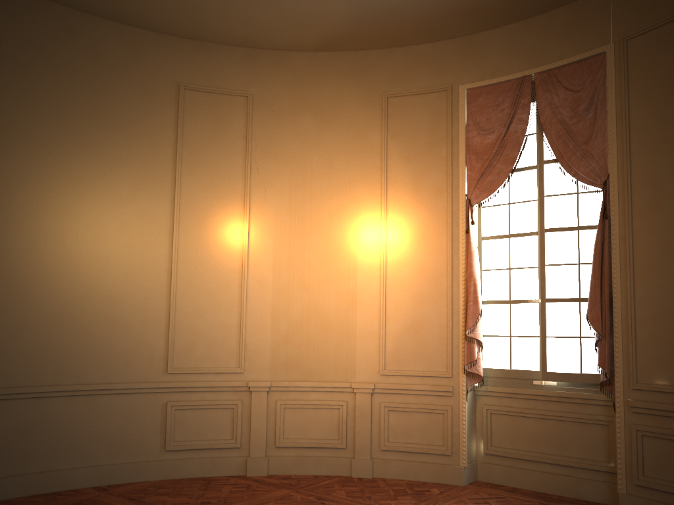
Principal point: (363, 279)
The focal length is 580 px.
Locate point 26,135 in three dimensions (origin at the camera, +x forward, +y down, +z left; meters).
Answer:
(4.97, -1.23, 2.87)

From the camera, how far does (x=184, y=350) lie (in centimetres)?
555

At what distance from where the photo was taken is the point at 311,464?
562 cm

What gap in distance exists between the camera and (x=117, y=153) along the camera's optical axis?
5.42 meters

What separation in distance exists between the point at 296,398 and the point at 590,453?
2699 mm

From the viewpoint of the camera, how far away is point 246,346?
5.70 meters

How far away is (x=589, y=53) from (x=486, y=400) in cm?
320

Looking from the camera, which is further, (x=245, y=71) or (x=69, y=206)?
(x=245, y=71)

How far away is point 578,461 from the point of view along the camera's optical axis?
494cm

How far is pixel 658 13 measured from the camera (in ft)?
14.7

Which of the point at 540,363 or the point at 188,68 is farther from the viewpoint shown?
the point at 188,68

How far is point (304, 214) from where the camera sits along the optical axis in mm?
5871

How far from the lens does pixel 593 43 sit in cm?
492

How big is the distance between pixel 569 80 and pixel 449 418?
3186 mm

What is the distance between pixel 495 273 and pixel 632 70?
2055 millimetres

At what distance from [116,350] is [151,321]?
1.28ft

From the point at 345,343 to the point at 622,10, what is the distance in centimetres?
376

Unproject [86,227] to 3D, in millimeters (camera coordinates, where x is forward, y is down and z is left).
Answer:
(5230, -463, 2486)

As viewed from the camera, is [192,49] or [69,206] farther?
[192,49]

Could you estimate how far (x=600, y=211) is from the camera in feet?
15.5

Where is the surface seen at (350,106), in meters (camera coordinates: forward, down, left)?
(5.95, -1.76, 0.14)
